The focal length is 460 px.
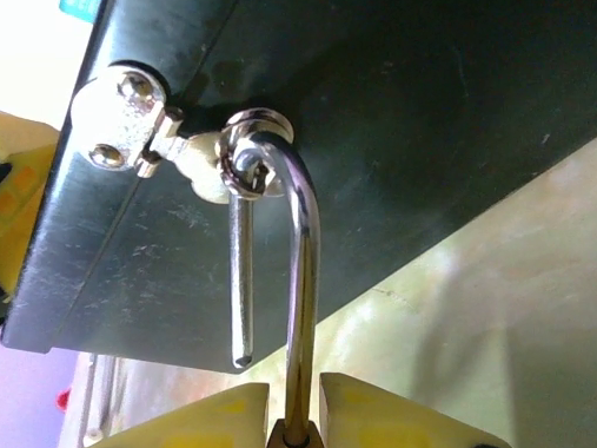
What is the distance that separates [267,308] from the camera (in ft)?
0.443

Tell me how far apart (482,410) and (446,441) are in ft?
0.095

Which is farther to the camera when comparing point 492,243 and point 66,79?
point 66,79

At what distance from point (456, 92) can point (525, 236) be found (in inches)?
1.42

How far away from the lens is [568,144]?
3.44 inches

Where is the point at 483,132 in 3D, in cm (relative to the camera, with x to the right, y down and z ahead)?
(3.3, -1.6, 8.3)

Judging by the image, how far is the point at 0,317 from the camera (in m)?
0.183

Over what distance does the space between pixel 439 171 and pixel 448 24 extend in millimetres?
32

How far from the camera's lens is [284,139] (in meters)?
0.072

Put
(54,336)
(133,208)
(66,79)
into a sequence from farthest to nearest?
(66,79), (54,336), (133,208)

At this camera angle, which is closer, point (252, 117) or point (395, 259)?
point (252, 117)

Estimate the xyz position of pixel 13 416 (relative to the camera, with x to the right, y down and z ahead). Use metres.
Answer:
(-0.367, 0.248, 0.576)

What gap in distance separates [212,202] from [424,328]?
0.058 m

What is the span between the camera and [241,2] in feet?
0.196

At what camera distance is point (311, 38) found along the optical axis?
0.065 m

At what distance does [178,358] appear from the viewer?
0.166 meters

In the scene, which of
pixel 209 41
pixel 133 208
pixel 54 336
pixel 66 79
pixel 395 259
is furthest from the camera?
pixel 66 79

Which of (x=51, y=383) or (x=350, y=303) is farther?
(x=51, y=383)

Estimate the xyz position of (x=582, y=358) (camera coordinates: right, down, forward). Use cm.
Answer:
(4.8, 2.3, 7.8)

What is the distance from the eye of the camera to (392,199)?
9.7 centimetres

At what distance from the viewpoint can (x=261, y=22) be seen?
6.2 centimetres

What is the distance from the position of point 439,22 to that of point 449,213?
4.8cm
